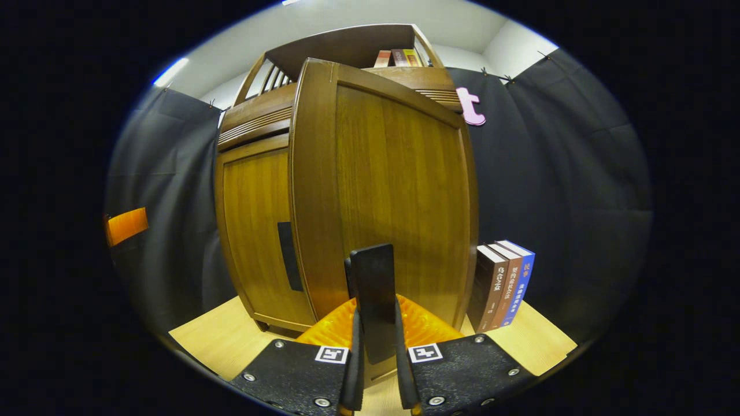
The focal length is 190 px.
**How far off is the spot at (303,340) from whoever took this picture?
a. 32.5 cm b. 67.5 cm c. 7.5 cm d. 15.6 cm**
c

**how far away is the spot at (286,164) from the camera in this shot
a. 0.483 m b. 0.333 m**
b

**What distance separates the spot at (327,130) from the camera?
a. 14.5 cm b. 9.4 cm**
a

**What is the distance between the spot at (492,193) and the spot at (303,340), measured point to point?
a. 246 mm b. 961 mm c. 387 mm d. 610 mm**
b

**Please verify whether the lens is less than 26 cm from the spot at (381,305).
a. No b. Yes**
b

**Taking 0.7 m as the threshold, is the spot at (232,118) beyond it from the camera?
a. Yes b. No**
b

